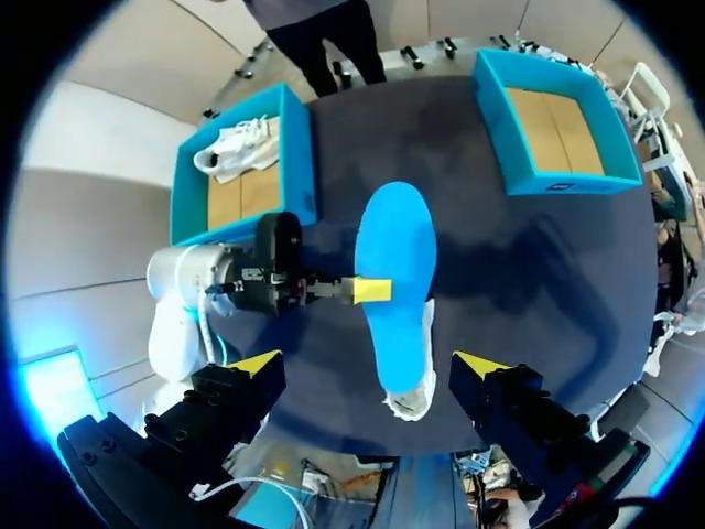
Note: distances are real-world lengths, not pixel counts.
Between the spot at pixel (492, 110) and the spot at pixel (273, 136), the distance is 0.470 m.
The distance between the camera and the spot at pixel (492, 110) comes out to 0.332 m.
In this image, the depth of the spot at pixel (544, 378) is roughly 0.407 m.
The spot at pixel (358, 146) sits 0.460 m from the camera.
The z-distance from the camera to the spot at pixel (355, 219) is 0.474 m.
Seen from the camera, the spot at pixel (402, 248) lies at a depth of 0.243 m.
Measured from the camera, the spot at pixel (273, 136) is 0.424 m away.
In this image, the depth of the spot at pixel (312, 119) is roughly 0.476 m.
